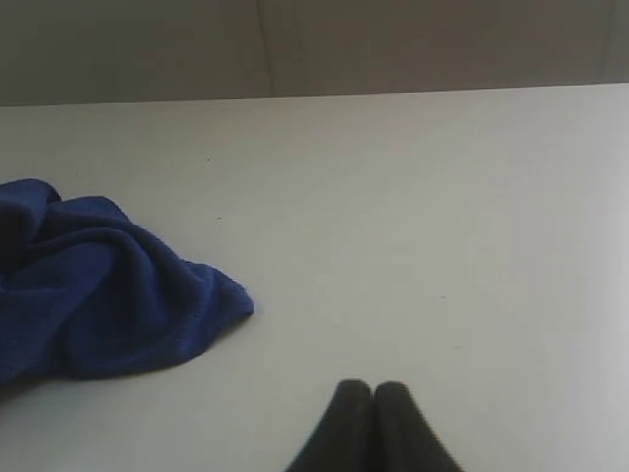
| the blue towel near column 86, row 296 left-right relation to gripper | Left. |
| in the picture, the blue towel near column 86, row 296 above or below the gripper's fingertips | Above. |
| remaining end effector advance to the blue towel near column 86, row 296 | 0.217 m. |
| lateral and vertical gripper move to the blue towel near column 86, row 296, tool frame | 0.158 m left / 0.060 m down. |
